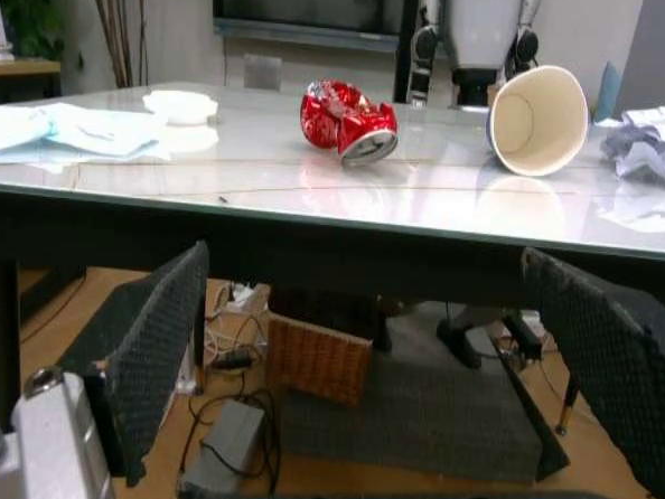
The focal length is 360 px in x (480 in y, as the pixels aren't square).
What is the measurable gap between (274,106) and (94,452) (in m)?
0.64

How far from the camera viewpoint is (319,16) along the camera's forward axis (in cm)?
226.7

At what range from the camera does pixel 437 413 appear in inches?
43.27

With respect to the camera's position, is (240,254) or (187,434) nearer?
(240,254)

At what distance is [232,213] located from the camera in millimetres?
238

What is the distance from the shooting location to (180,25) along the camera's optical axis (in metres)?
2.39

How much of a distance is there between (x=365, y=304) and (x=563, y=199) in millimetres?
823

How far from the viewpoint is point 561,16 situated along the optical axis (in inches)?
89.52

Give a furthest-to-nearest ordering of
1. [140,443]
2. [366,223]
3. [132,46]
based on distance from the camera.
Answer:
[132,46] > [366,223] > [140,443]

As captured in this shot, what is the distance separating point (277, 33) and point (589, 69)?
203.2 cm

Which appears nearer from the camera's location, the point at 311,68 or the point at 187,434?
the point at 187,434

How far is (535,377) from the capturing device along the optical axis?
147.6 cm

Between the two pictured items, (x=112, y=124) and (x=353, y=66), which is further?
(x=353, y=66)

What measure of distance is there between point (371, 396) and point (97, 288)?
134.4 cm

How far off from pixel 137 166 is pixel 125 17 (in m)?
2.57

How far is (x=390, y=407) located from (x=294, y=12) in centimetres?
192.0

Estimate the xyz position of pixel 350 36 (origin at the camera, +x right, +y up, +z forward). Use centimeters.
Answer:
(11.8, 100.7, 227.6)

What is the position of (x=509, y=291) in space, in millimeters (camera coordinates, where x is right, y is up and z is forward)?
(125, -22, 255)

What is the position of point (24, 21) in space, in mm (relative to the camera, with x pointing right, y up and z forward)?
(-1791, 991, 2054)

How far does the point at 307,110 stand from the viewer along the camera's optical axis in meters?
0.38

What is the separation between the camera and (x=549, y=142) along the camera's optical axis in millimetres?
391

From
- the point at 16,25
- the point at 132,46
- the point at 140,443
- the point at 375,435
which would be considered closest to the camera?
the point at 140,443

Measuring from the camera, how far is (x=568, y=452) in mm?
1193
